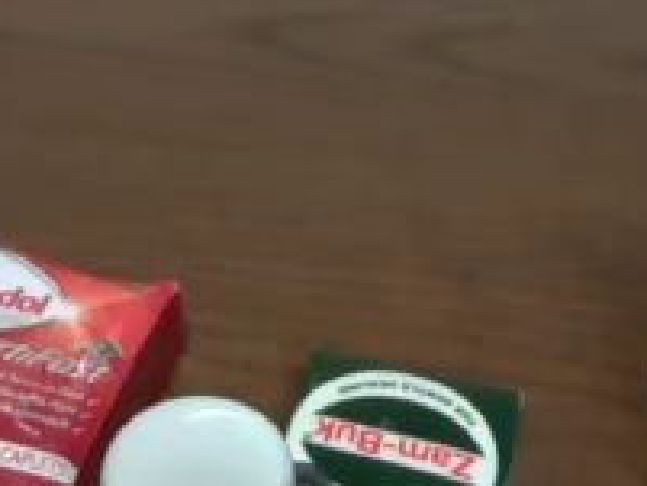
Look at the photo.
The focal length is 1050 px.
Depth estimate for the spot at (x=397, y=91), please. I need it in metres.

0.485

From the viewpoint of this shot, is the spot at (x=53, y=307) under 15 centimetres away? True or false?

False

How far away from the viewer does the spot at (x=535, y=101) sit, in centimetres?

48.9

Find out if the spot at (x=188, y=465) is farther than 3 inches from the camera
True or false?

True

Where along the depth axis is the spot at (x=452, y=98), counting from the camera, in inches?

19.1

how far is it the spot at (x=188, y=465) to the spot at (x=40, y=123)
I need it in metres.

0.308

